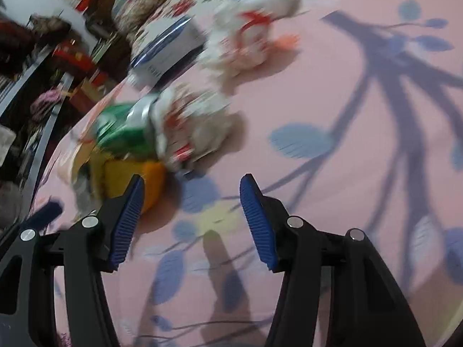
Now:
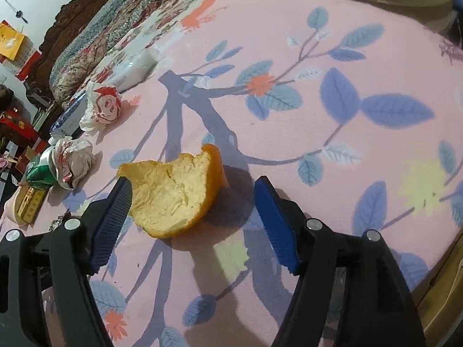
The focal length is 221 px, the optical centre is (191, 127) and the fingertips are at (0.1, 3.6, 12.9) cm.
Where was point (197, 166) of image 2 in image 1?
out of view
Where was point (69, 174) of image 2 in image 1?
[188, 149]
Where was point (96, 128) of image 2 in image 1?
[226, 73]
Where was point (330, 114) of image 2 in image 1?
out of view
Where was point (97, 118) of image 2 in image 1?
[233, 58]
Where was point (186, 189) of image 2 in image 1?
out of view
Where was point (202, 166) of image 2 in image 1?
out of view
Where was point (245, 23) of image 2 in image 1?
out of view
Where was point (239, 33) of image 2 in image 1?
out of view
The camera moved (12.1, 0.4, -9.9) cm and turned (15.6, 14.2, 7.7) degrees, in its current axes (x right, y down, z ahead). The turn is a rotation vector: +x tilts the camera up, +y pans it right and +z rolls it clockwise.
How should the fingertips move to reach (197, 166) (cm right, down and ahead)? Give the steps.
In image 1: out of view, so can't triangulate
Estimated depth ≈ 13.5 cm
Right of the camera = (x - centre x) * depth / focal length = (197 - 191) * 13.5 / 221 = 0.4 cm
Down from the camera = (y - centre y) * depth / focal length = (166 - 127) * 13.5 / 221 = 2.4 cm
Offset = (right, down, depth) - fingertips = (0.4, 2.4, 13.5) - (0.1, 3.6, 12.9) = (0.3, -1.2, 0.6) cm
Between the fingers? maybe
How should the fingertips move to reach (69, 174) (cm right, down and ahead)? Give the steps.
In image 1: (188, 149)
Lens distortion: too large to triangulate
Estimated depth ≈ 25.1 cm
Right of the camera ≈ -15.9 cm
Down from the camera ≈ 6.1 cm
Offset = (right, down, depth) - fingertips = (-15.9, 6.1, 25.1) - (0.1, 3.6, 12.9) = (-16.0, 2.5, 12.2) cm
Between the fingers? no
